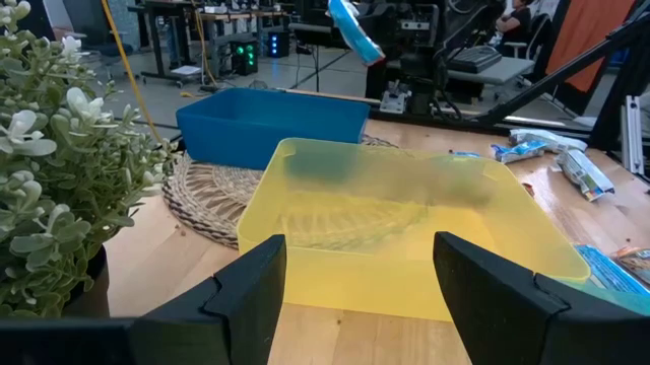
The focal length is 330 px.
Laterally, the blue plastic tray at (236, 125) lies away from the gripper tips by 13.1 centimeters to the left.
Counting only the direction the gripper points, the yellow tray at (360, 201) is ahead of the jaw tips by 28.4 centimeters.
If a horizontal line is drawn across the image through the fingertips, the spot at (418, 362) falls below it.
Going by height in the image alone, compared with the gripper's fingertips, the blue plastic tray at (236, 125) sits higher.
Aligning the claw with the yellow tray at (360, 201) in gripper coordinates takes 2.9 centimeters to the right and 10.4 centimeters down.
